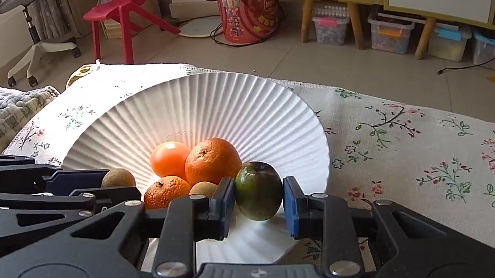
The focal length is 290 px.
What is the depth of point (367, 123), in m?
0.255
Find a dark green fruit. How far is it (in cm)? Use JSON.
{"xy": [258, 196], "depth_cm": 13.3}
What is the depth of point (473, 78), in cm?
81.2
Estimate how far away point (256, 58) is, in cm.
108.2
